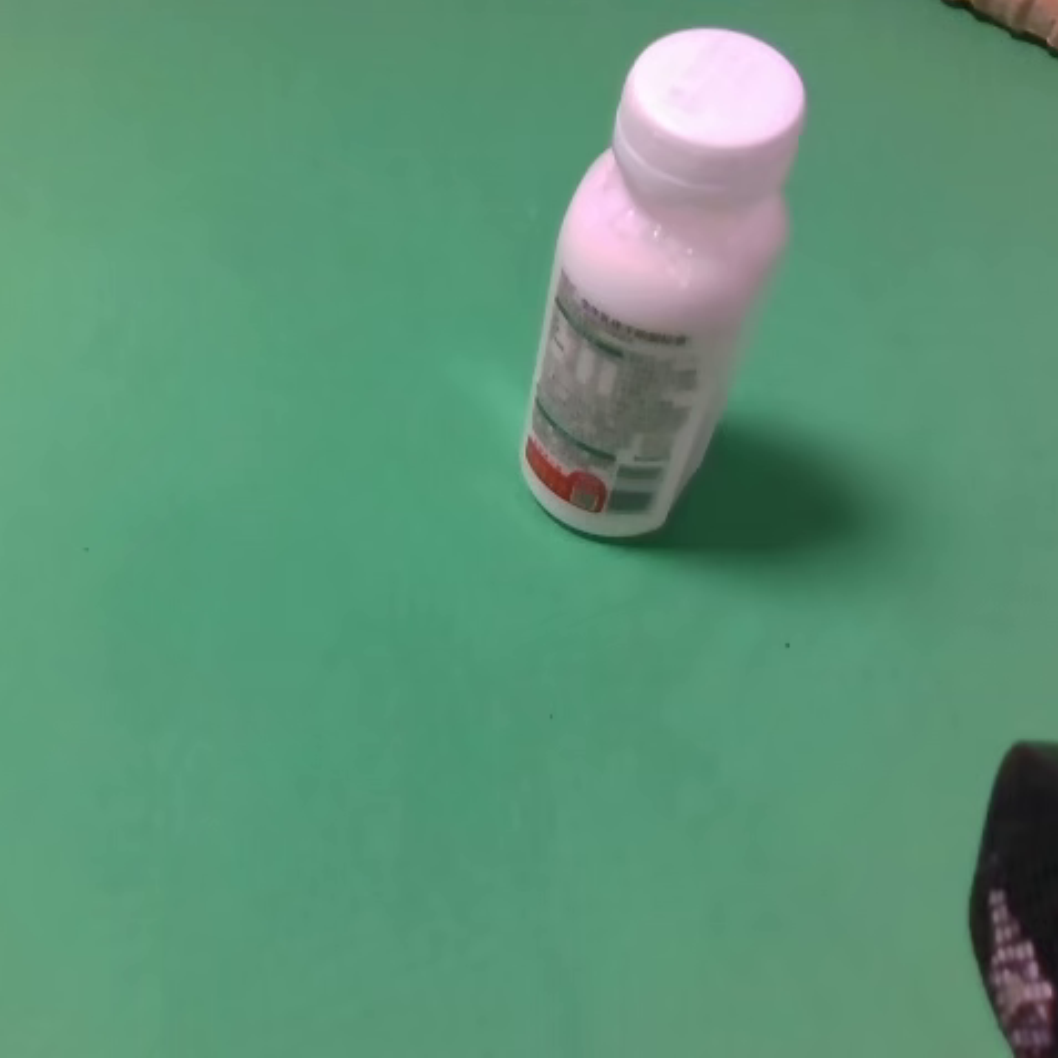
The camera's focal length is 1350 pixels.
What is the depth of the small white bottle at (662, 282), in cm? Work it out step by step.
True size ≈ 4.5 cm
Endpoints: (560, 243), (746, 315)
Size in the image = sqrt((746 - 560)^2 + (315 - 243)^2) = 199 px
Depth = focal length * true size / size in the image = 1350 * 4.5 / 199 = 30.5 cm
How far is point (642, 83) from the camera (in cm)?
27.6
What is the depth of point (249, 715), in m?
0.354
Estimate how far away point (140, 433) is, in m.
0.414
